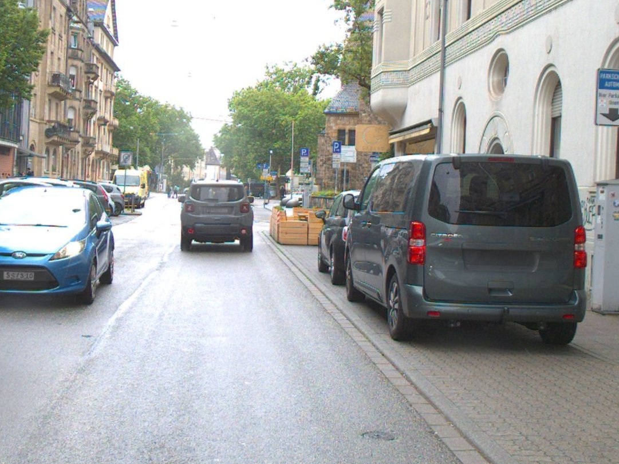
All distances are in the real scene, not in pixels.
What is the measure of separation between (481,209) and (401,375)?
2051 mm

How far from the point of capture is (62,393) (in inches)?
267

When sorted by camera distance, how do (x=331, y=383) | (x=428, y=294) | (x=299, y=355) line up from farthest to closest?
(x=428, y=294) > (x=299, y=355) > (x=331, y=383)

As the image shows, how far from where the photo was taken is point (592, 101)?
15.1 m

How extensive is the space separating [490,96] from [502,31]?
4.80 ft

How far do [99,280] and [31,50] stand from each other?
2603cm

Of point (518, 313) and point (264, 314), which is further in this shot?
point (264, 314)

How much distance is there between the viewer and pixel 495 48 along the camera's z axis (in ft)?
66.7

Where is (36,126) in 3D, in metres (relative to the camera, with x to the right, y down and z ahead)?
(-20.95, -7.71, 69.54)

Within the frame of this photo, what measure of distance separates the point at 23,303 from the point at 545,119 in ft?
34.7

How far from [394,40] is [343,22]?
17.3 metres

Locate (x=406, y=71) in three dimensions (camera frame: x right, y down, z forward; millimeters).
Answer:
(3054, -4829, 29306)

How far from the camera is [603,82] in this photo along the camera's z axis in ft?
41.8

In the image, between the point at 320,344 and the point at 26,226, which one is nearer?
the point at 320,344

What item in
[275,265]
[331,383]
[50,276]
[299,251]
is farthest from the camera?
[299,251]

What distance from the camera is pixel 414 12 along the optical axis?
2865 centimetres

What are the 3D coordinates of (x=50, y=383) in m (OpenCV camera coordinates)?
(-2.00, 1.12, 7.07)

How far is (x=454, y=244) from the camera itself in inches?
359

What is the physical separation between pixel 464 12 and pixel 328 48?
2279 centimetres

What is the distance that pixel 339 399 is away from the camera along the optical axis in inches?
273

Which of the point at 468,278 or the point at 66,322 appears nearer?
the point at 468,278

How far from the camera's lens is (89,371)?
762 cm

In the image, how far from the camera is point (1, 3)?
2778 centimetres
